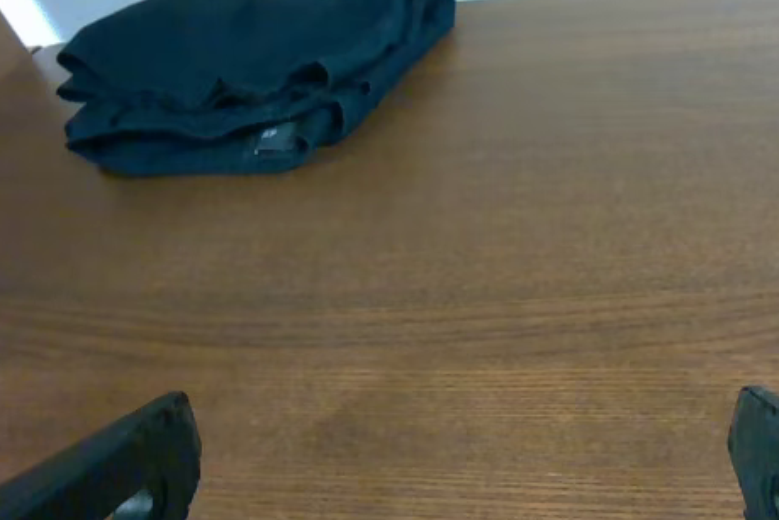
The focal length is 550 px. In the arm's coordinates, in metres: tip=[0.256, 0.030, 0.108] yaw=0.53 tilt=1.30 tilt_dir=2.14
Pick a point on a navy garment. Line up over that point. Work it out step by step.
Navy garment: pixel (231, 77)
Where the gripper would land: below the picture
Offset right in the picture ≈ -0.199 m
Offset up in the picture ≈ 0.344 m
Picture right, in the arm's axes = (cos(yaw), sin(yaw)) = (cos(0.53), sin(0.53)) = (0.863, 0.506)
Picture up, in the arm's axes = (-sin(yaw), cos(yaw)) = (-0.506, 0.863)
Move = offset right × picture right + offset up × picture up = -0.199 × (0.863, 0.506) + 0.344 × (-0.506, 0.863) = (-0.346, 0.196) m
Target = tip + move = (0.256, 0.030) + (-0.346, 0.196) = (-0.090, 0.226) m
Distance to move = √((-0.346)² + 0.196²) = 0.398 m
Lined up already (within 0.02 m)? 0.398 ≥ 0.02, so no
